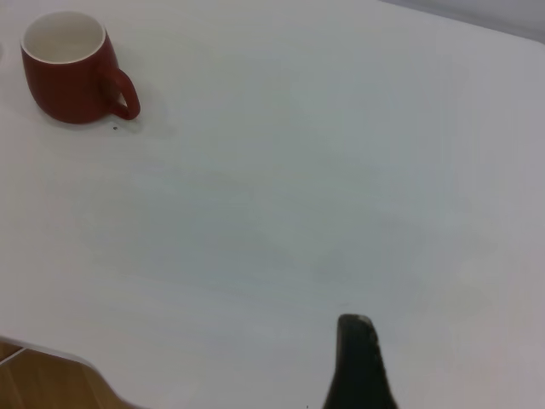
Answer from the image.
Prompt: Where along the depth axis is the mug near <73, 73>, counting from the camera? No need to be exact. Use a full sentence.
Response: In this image, the depth of the mug near <73, 73> is roughly 51 cm.

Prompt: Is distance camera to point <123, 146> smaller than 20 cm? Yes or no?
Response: No

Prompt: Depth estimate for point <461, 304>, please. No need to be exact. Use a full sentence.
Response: From the lens, point <461, 304> is about 50 cm away.

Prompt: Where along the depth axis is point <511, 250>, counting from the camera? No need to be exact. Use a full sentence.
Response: The depth of point <511, 250> is 54 cm.

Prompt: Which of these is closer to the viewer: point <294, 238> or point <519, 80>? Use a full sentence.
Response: In this photo, of point <294, 238> and point <519, 80>, the one closer to the camera is point <294, 238>.

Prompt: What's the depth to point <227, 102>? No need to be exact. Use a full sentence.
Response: In this image, the depth of point <227, 102> is roughly 60 cm.

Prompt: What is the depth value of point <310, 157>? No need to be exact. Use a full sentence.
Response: Measured from the camera, point <310, 157> is 57 cm away.

